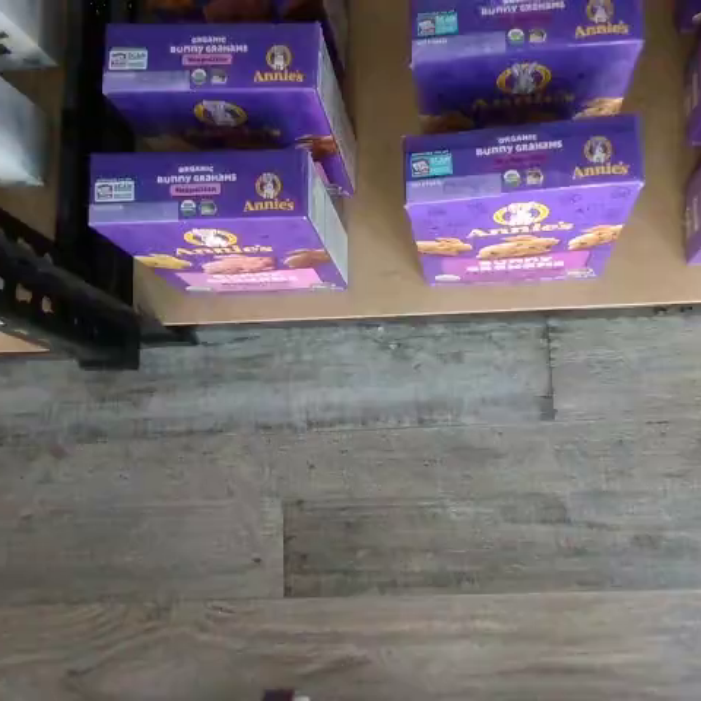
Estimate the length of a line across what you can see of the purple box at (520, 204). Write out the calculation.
Physical size ≈ 13.6 cm
Opposite edges: (410, 216), (638, 193)
Size in pixels = sqrt((638 - 410)^2 + (216 - 193)^2) = 229 px
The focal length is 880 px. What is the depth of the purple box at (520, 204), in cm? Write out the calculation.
Depth = focal length * physical size / size in pixels = 880 * 13.6 / 229 = 52.3 cm
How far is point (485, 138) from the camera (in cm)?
52.3
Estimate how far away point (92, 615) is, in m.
0.78
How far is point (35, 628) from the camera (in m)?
0.79
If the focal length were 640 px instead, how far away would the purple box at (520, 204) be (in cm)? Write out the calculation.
Depth = focal length * physical size / size in pixels = 640 * 13.6 / 229 = 38.0 cm
